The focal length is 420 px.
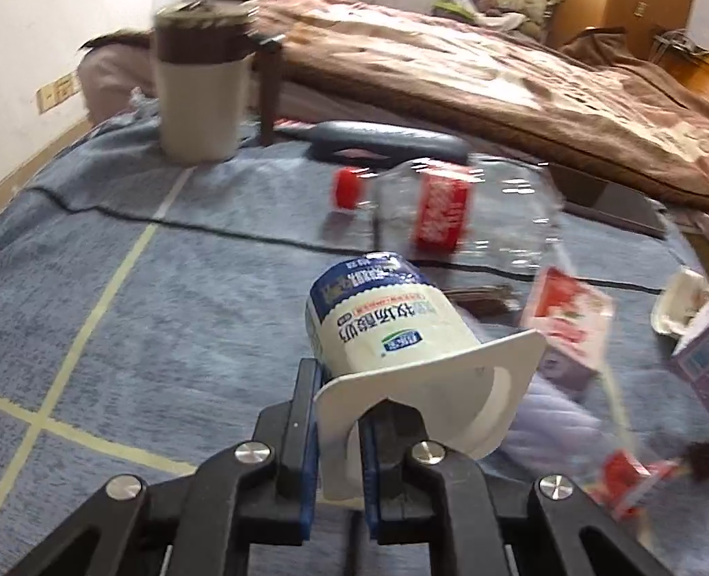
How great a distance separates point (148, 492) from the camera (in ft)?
0.215

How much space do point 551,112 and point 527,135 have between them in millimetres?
265

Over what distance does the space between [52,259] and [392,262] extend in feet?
0.735

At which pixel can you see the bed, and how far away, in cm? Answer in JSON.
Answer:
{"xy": [514, 86], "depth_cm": 93.1}

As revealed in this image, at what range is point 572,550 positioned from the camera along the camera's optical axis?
5.2cm

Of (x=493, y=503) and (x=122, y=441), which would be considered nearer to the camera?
(x=493, y=503)

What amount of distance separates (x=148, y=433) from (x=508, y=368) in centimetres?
15.4

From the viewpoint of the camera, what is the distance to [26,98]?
94.3 centimetres

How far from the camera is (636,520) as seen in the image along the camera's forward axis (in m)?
0.160

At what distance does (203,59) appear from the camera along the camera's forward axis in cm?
27.0

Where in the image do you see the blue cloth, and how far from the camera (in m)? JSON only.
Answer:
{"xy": [70, 271], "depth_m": 0.220}

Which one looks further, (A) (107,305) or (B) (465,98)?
(B) (465,98)

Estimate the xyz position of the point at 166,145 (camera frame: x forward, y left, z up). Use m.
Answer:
(0.325, 0.163, 0.122)

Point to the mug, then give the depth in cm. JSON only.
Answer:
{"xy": [200, 86], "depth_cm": 28.4}

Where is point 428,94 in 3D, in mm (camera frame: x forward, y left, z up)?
(659, -130, 328)

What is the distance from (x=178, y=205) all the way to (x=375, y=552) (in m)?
0.257

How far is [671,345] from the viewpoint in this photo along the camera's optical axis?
0.835 ft

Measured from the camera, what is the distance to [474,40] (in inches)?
54.37

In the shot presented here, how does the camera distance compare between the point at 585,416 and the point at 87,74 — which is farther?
the point at 87,74

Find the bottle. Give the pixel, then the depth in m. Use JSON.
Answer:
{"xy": [446, 209], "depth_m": 0.256}

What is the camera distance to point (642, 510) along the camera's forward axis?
0.539 feet
